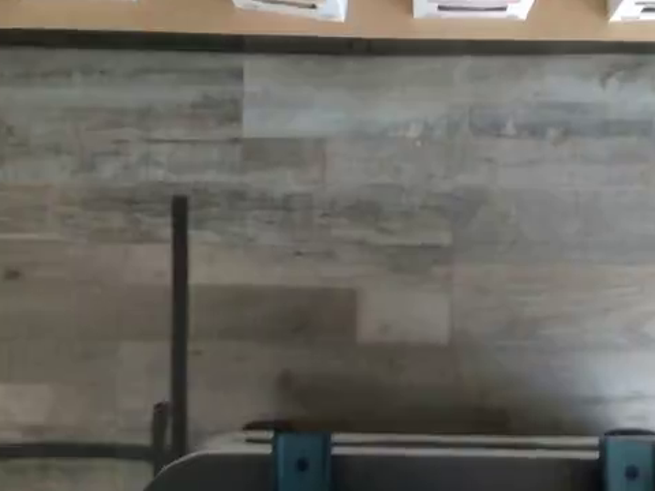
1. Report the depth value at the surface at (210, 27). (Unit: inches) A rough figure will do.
36 inches
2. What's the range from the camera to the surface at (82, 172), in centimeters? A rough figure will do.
99 centimeters
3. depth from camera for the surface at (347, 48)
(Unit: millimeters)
959 millimeters
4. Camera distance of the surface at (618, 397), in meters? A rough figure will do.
0.90 meters
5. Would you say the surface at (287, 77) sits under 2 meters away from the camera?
yes
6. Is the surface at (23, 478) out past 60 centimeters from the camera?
yes
